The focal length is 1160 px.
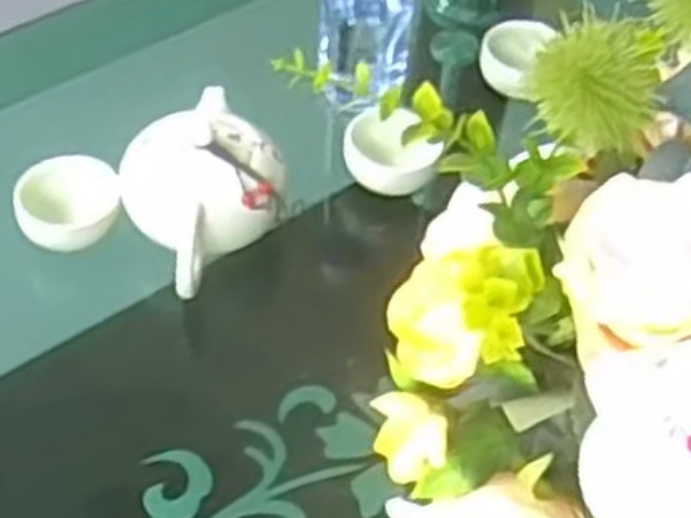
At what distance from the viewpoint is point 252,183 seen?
2.049 ft

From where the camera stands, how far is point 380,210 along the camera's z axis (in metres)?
0.717

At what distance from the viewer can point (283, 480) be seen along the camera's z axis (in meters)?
0.750

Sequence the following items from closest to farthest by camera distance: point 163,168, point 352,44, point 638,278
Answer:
point 638,278 → point 163,168 → point 352,44

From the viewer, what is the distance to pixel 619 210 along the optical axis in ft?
1.320

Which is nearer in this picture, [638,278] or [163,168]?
[638,278]

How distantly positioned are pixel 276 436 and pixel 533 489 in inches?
14.82

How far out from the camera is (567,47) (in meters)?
0.381

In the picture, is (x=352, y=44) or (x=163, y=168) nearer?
(x=163, y=168)

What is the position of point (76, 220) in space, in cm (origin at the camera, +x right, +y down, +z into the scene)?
(-15.1, -2.2, 64.8)

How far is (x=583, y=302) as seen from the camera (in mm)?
405

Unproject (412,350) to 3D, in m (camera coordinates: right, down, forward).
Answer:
(0.024, 0.034, 0.426)

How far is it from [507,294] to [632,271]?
0.224 ft

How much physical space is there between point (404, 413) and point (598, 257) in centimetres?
9.0

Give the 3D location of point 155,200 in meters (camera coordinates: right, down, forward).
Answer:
(-0.104, -0.032, 0.633)

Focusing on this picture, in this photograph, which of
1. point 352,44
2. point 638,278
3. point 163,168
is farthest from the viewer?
point 352,44

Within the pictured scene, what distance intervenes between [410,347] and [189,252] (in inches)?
8.41

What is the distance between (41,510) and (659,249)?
0.662m

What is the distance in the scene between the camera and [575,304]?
0.407 m

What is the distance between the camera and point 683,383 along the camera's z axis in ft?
1.241

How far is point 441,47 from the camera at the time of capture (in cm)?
96.3

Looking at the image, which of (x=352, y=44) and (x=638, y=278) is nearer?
(x=638, y=278)
